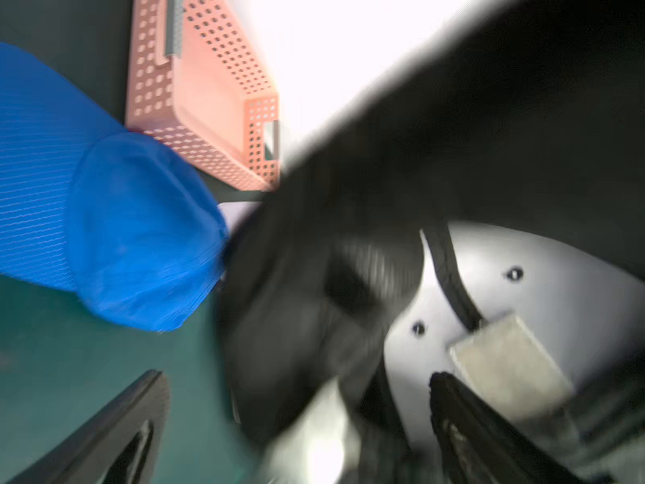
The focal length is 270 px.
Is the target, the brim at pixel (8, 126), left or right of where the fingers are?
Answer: Left.
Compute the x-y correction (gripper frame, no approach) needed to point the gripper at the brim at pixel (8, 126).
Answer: Left by 19.9 cm, up by 6.6 cm.
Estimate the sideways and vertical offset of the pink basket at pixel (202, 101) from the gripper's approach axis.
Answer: Left by 15.3 cm, up by 6.9 cm.
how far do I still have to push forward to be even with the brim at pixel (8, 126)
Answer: 13.5 cm.
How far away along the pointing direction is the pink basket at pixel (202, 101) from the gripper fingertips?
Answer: 41.2 cm.
